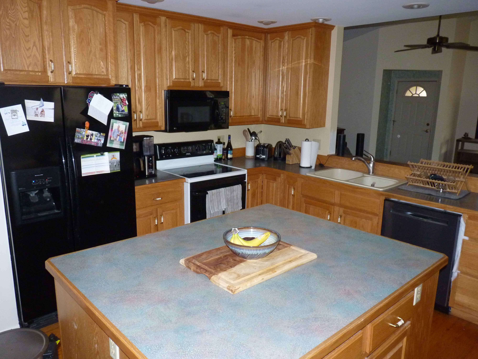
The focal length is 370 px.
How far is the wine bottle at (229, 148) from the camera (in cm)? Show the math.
Edges: (228, 134), (229, 159)
Actual span ≈ 30.4 cm
Span in the image = √((229 - 228)² + (159 - 134)²) = 25 px
Distance from the camera = focal length × actual span / span in the image = 370 × 30.4 / 25 = 449.9 cm
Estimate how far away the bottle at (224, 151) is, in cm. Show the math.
Edges: (224, 142), (224, 159)
Actual span ≈ 21.3 cm
Span in the image = 159 - 142 = 17 px
Distance from the camera = focal length × actual span / span in the image = 370 × 21.3 / 17 = 463.6 cm
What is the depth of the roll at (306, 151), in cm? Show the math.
Edges: (307, 138), (305, 167)
Actual span ≈ 33.0 cm
Span in the image = √((307 - 305)² + (167 - 138)²) = 29 px
Distance from the camera = focal length × actual span / span in the image = 370 × 33.0 / 29 = 421.0 cm
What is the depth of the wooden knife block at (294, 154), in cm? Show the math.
Edges: (295, 146), (295, 163)
Actual span ≈ 20.4 cm
Span in the image = 163 - 146 = 17 px
Distance from the camera = focal length × actual span / span in the image = 370 × 20.4 / 17 = 444.0 cm
